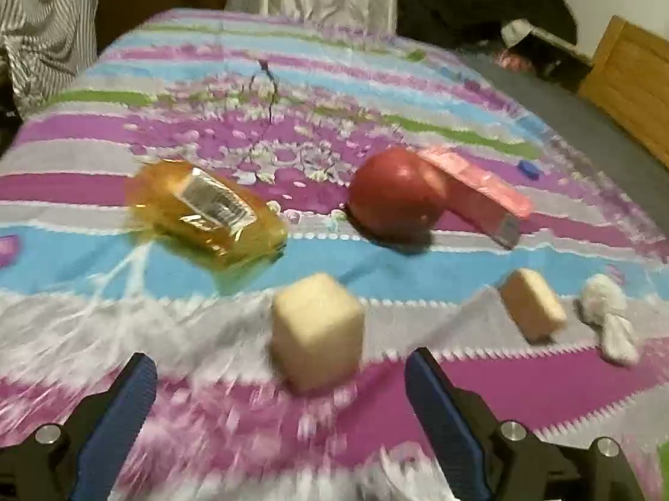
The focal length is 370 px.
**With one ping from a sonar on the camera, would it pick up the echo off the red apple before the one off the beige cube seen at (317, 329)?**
no

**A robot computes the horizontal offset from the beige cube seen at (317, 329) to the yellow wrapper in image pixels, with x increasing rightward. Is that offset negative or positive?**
negative

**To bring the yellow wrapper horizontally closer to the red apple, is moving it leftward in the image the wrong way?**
yes

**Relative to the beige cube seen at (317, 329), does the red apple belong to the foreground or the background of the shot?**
the background

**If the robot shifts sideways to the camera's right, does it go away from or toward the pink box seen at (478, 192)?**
toward

